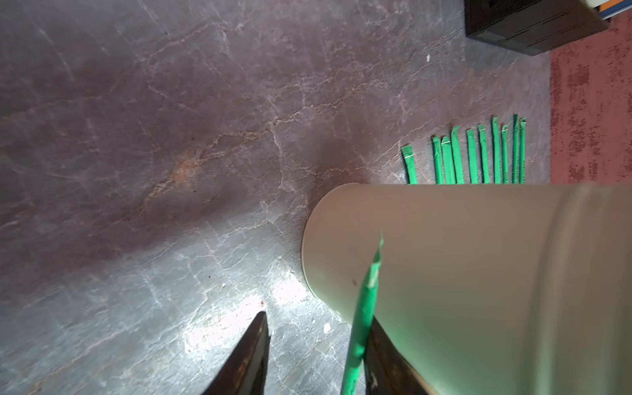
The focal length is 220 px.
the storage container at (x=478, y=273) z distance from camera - 7.7 cm
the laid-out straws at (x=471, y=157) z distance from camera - 31.0 cm
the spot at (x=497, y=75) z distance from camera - 34.7 cm
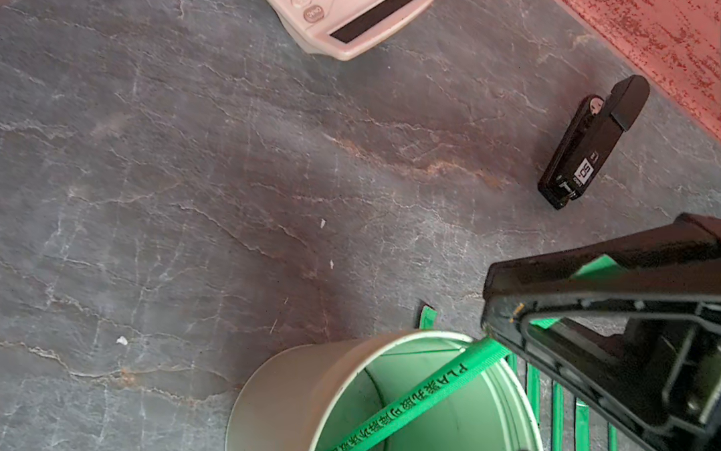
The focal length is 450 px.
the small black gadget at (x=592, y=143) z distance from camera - 41.3 cm
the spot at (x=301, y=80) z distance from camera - 35.4 cm
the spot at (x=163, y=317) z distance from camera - 28.0 cm
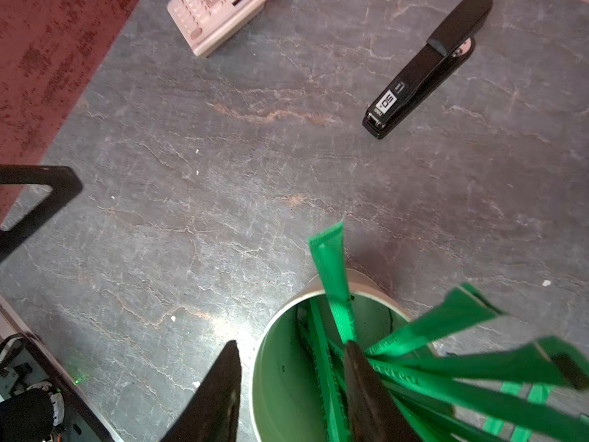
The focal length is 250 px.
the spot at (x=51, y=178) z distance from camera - 14.8 cm
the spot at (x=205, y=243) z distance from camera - 32.6 cm
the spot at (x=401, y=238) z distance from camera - 28.2 cm
